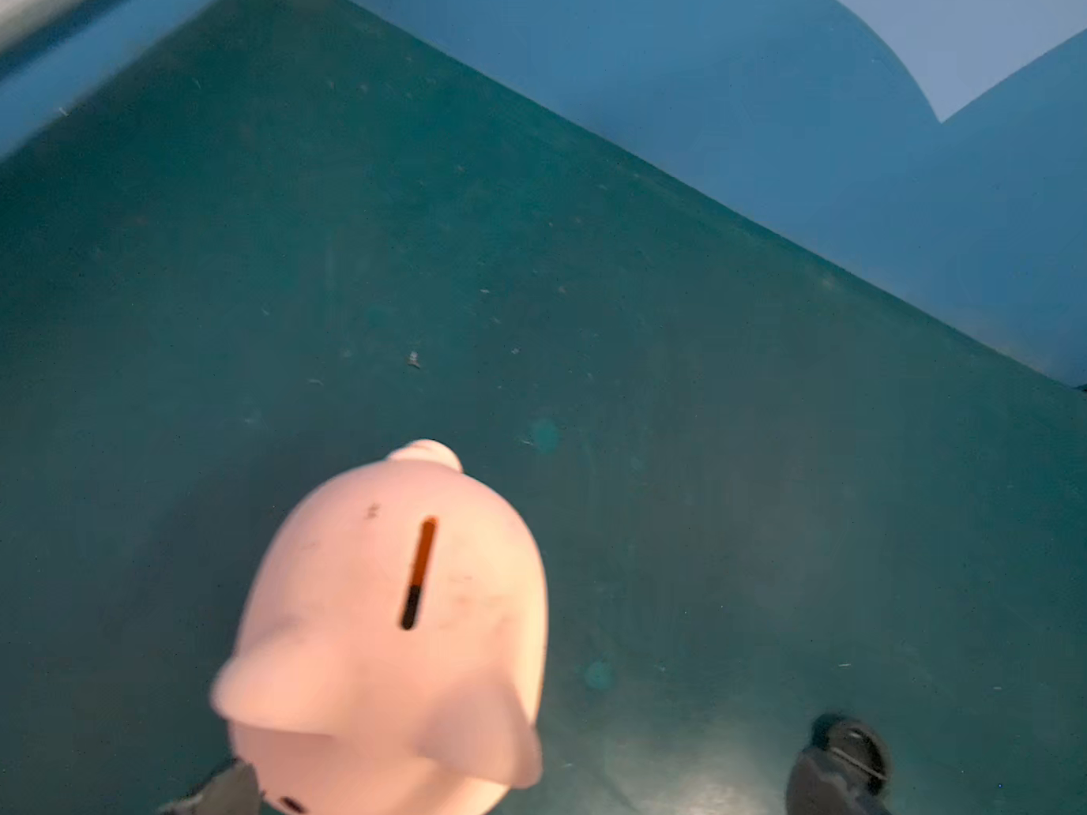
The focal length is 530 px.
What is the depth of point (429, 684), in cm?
13.9
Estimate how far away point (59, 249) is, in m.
0.26
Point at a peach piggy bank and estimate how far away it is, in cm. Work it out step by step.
Pixel: (377, 691)
Edges: (298, 505), (486, 811)
Span in the image = sqrt((486 - 298)^2 + (811 - 505)^2) = 359 px
Physical span: about 10.0 cm
Depth = focal length * physical span / span in the image = 530 * 10.0 / 359 = 14.8 cm
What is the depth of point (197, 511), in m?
0.23
